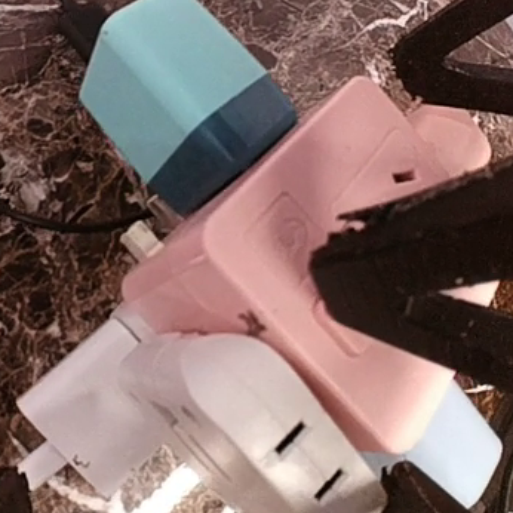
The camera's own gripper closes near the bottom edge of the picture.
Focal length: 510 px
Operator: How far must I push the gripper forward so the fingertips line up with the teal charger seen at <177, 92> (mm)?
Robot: 43 mm.
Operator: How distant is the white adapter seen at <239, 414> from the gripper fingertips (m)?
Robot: 0.030 m.
